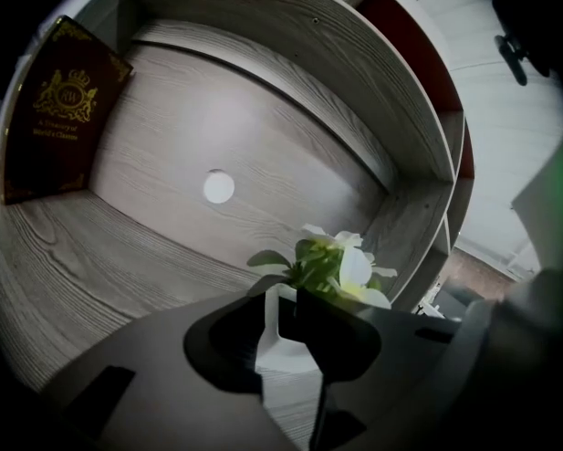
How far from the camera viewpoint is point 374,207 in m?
0.27

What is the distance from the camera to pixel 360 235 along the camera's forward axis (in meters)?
0.28

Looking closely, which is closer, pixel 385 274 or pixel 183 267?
pixel 385 274

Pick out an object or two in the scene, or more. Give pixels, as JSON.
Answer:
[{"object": "white vase", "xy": [277, 344]}]

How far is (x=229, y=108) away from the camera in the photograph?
14.8 centimetres

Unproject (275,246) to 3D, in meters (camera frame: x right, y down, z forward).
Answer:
(-0.011, 0.038, 0.238)

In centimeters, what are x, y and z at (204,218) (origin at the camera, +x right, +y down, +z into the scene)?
(-11.7, -1.0, 19.4)

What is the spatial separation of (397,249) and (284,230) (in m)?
0.21

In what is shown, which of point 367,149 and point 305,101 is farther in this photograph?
point 367,149

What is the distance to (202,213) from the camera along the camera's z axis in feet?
0.62

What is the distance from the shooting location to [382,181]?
0.771 feet

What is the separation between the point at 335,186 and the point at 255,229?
15.6cm

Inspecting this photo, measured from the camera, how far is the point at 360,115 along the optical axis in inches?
6.61

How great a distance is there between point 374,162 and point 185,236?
0.35 m

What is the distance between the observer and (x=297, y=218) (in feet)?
0.76

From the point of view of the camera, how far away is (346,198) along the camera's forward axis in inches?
9.49

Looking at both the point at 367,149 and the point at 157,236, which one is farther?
the point at 367,149

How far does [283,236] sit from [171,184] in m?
0.20
